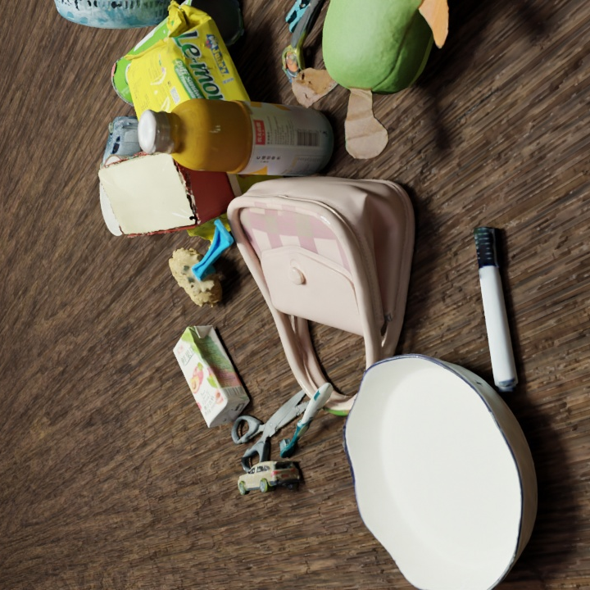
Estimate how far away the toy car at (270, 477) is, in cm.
86.5
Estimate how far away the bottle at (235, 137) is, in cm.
70.5
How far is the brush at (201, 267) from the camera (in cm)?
85.5
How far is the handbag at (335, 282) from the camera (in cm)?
72.7
